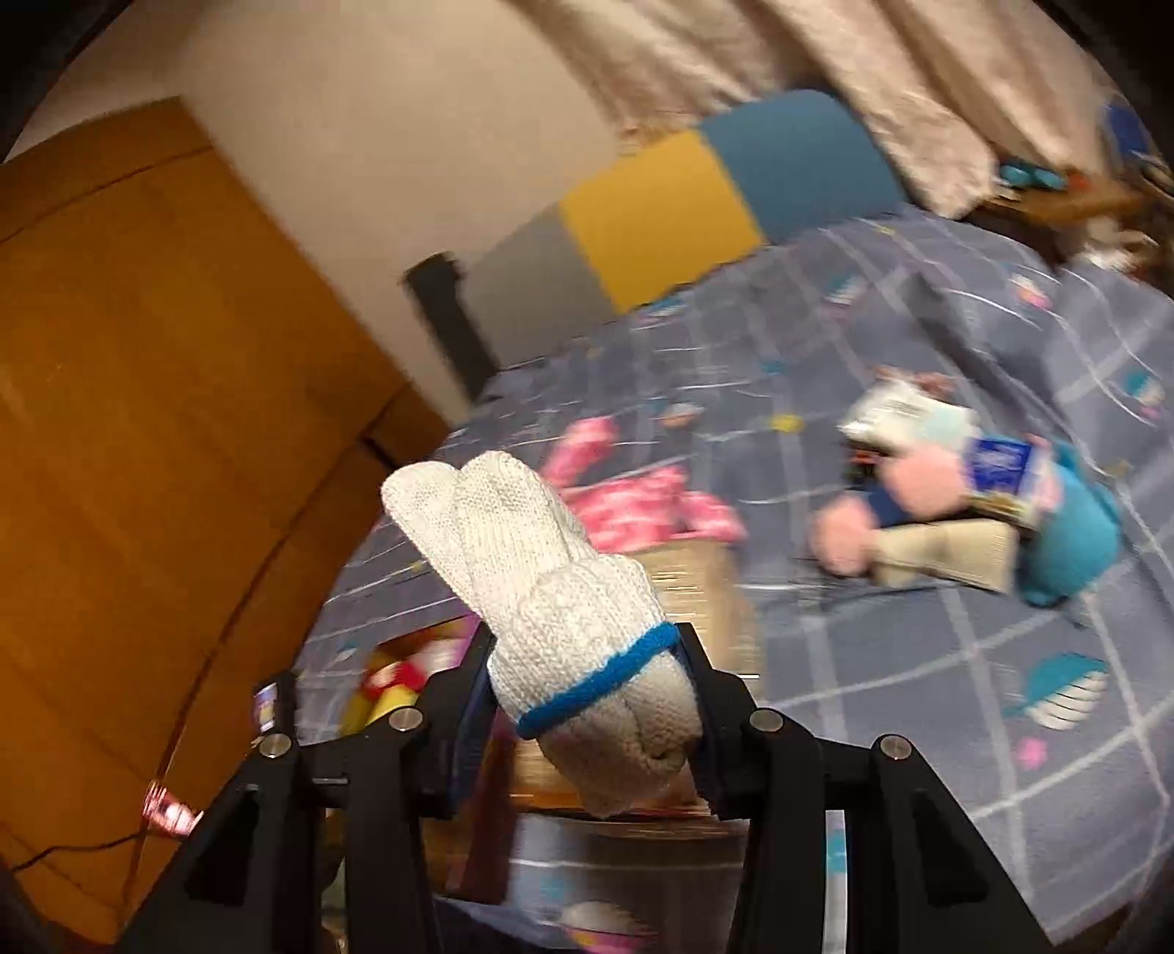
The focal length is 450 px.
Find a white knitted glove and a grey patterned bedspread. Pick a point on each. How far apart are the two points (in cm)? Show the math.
White knitted glove: at (585, 677), depth ≈ 8.6 cm
Grey patterned bedspread: at (813, 356), depth ≈ 51.5 cm
Difference in the image plane ≈ 38.6 cm
Depth difference = 51.5 - 8.6 = 42.9 cm
Straight-line distance = √(difference in the image plane² + depth difference²) = √(38.6² + 42.9²) = 57.7 cm
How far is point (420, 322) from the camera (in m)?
1.373
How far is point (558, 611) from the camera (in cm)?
9.3
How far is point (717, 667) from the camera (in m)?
0.202
